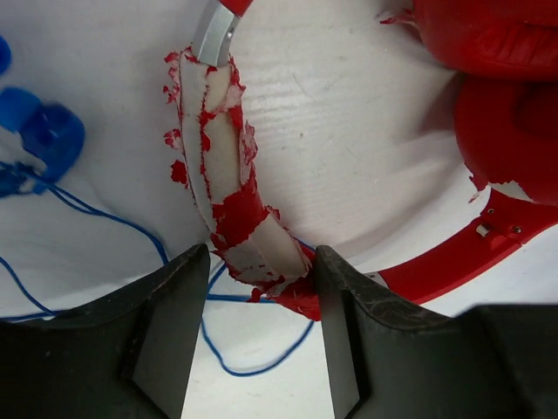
estimated 3D distance, point column 310, row 223 to the headphones located at column 489, row 253 - 3.4 in
the headphones located at column 489, row 253 distance to camera - 6.4 in
deeper of point column 360, row 369 and point column 406, row 38 - point column 406, row 38
point column 404, row 365 depth (from camera) - 2.0 in
camera proximity point column 146, row 401 vs point column 132, row 271 - point column 146, row 401
point column 310, row 223 distance from lens - 6.5 in
point column 274, row 392 camera distance - 9.8 in
